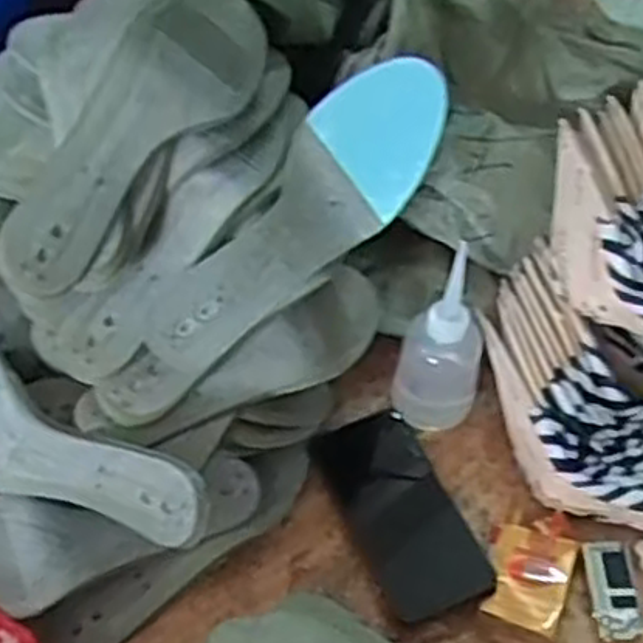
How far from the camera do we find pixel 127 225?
1.995 ft

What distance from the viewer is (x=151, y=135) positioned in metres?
0.595

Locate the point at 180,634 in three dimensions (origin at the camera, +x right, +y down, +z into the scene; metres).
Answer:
(-0.100, 0.223, 0.679)

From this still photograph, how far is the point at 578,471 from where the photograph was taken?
683 millimetres

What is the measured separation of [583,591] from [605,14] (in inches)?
25.19

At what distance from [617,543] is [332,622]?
0.226 meters

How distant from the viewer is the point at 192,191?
24.74 inches

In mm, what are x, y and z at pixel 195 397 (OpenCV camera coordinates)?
(-84, 51, 650)

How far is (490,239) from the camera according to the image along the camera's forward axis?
2.500ft

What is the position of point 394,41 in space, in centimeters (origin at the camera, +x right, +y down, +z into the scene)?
(5.2, -20.1, 71.0)

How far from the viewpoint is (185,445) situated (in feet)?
2.139

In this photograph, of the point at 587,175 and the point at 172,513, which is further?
the point at 587,175

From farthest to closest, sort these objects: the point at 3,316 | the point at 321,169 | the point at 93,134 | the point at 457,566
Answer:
1. the point at 457,566
2. the point at 3,316
3. the point at 321,169
4. the point at 93,134

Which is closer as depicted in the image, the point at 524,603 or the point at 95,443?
the point at 95,443

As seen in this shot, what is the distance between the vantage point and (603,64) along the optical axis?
798 millimetres

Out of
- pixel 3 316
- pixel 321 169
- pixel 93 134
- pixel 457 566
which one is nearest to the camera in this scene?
pixel 93 134

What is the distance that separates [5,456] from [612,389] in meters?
0.425

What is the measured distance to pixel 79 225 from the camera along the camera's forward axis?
58.6 centimetres

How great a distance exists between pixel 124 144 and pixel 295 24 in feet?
0.572

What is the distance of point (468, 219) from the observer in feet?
2.510

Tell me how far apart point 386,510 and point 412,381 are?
23.7 cm

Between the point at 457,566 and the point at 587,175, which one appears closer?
the point at 587,175

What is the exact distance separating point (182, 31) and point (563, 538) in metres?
0.438
